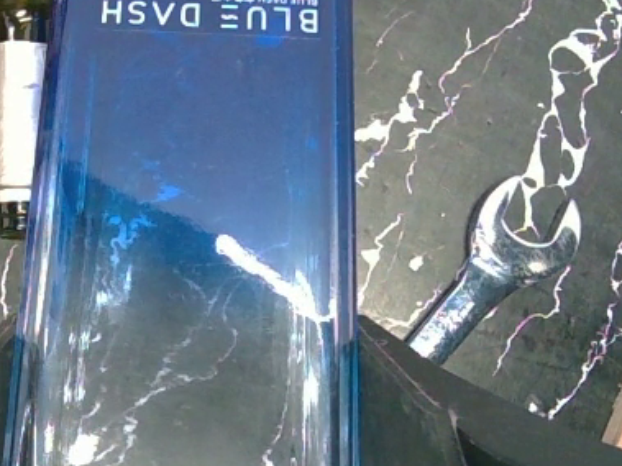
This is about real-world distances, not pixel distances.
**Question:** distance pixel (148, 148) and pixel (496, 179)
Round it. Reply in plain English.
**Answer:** The vector from pixel (148, 148) to pixel (496, 179) has a length of 25 centimeters.

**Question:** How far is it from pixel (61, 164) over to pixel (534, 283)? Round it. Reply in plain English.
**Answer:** The distance from pixel (61, 164) to pixel (534, 283) is 27 centimeters.

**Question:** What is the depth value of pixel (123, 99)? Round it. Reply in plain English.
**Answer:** Pixel (123, 99) sits 13 centimeters from the camera.

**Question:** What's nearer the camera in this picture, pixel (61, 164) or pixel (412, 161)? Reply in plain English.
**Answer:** Between pixel (61, 164) and pixel (412, 161), the one closer to the camera is pixel (61, 164).

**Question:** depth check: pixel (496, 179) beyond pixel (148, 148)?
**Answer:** yes

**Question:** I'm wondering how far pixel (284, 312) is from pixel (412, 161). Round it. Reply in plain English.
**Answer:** Taking depth into account, pixel (412, 161) and pixel (284, 312) are 24 centimeters apart.

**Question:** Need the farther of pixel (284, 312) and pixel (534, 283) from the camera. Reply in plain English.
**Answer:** Comparing pixel (284, 312) with pixel (534, 283), the object at greater depth is pixel (534, 283).

